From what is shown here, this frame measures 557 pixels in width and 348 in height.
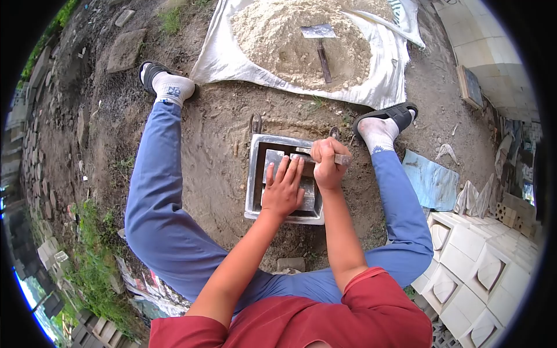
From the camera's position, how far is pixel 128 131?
0.533m

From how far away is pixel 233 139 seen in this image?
1.935 feet

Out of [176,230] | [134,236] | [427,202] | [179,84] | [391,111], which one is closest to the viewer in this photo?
[134,236]

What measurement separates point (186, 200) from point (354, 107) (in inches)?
28.85

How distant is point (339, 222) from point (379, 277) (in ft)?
0.498

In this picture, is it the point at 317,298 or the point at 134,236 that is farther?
the point at 317,298

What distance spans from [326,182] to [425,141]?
0.716m

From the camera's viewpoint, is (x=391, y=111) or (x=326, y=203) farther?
(x=391, y=111)

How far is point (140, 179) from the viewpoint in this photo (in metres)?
0.315

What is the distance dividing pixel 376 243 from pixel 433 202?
38.9 centimetres

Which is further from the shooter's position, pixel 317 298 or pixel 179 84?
pixel 179 84

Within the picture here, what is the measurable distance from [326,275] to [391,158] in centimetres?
42.4

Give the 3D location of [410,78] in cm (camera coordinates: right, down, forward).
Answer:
(63.5, -47.7, 54.8)

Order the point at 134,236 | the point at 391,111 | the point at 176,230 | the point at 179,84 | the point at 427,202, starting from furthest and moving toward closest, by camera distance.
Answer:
the point at 427,202, the point at 391,111, the point at 179,84, the point at 176,230, the point at 134,236

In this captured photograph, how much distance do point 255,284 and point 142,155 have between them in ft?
1.416

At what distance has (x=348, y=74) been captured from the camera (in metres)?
0.519

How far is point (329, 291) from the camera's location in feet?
1.411

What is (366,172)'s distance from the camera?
2.094 ft

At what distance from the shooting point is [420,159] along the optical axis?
62.7 cm

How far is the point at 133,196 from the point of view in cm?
28.9

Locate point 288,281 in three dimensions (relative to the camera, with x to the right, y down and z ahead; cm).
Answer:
(4.1, 29.2, 45.8)

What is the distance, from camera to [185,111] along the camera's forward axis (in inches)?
21.83

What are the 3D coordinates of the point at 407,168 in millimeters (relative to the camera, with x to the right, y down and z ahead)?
(595, -50, 641)
